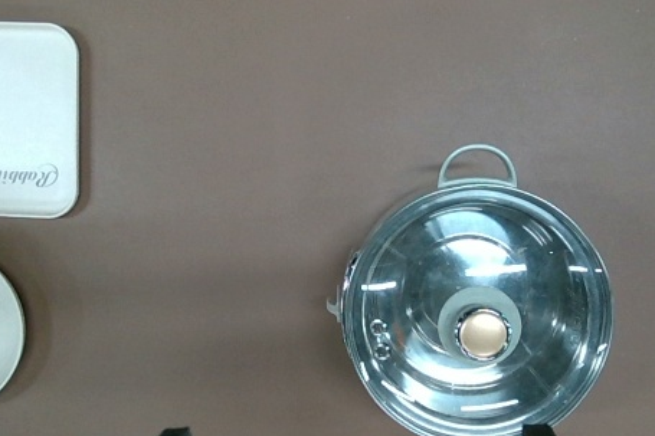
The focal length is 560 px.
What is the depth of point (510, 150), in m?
0.619
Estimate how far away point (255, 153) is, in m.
0.633
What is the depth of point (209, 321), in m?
0.650
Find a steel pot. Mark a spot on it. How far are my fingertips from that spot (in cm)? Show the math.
Where the fingertips would meet: at (358, 435), depth: about 16.4 cm
Steel pot: at (480, 317), depth: about 45.5 cm
Ahead = object depth - fingertip depth = 45.5 - 16.4 = 29.1 cm
Right of the fingertips: about 8.0 cm
Down from the fingertips: about 0.9 cm
Straight-line distance = sqrt(ahead^2 + right^2 + down^2) = sqrt(29.1^2 + 8.0^2 + 0.9^2) = 30.2 cm
